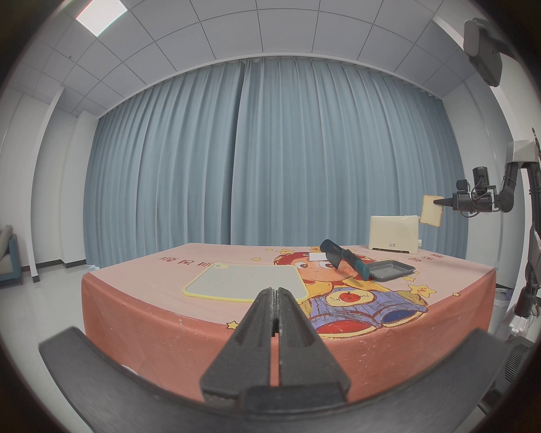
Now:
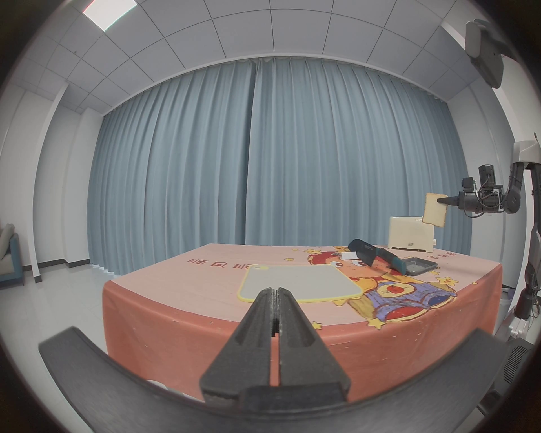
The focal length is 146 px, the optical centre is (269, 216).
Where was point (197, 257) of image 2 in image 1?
[170, 255]
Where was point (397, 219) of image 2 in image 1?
[378, 218]
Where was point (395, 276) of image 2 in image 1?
[358, 281]
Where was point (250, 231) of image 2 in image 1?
[235, 232]
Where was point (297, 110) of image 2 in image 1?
[283, 110]
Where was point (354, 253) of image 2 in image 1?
[324, 254]
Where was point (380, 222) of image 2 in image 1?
[369, 222]
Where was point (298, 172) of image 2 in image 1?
[283, 172]
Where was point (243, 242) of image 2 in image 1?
[227, 242]
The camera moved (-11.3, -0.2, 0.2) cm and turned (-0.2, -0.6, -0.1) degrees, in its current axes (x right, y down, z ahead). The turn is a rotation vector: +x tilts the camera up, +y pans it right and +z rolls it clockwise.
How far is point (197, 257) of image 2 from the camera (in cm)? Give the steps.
In image 1: (170, 255)
Lens distortion: too large to triangulate
Estimated depth ~ 49.3 cm
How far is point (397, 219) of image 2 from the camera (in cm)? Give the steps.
In image 1: (378, 218)
Lens distortion: too large to triangulate
Estimated depth ~ 55.9 cm
